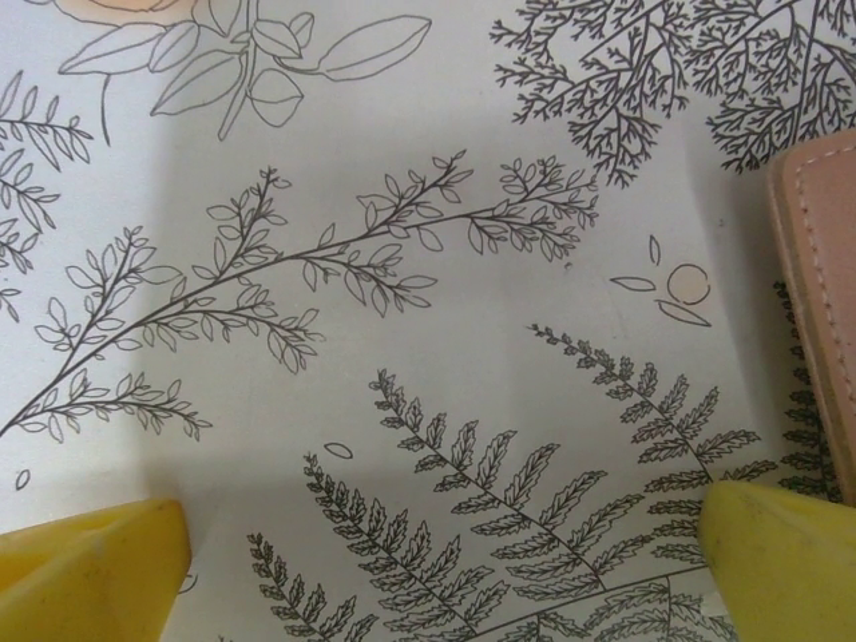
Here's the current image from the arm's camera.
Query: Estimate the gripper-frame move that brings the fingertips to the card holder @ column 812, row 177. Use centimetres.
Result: right by 5.8 centimeters, up by 5.7 centimeters, forward by 1.4 centimeters
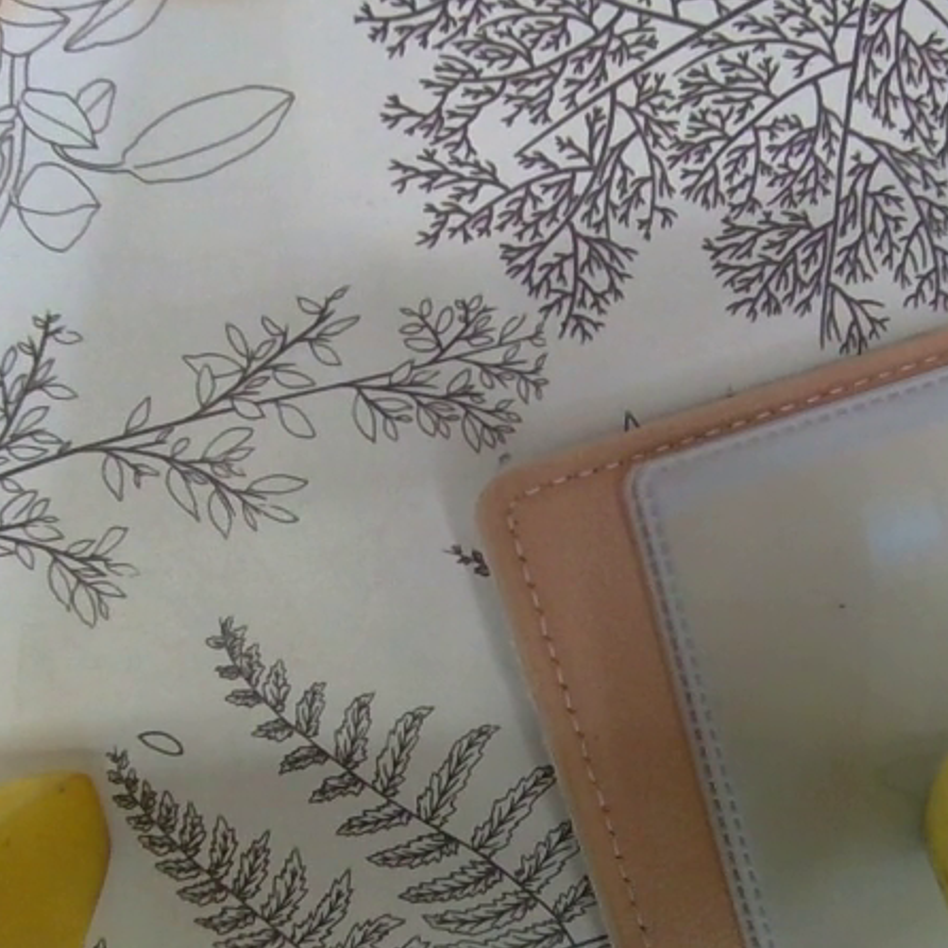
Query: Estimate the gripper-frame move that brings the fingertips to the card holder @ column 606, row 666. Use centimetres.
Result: right by 1.1 centimeters, up by 1.2 centimeters, forward by 1.0 centimeters
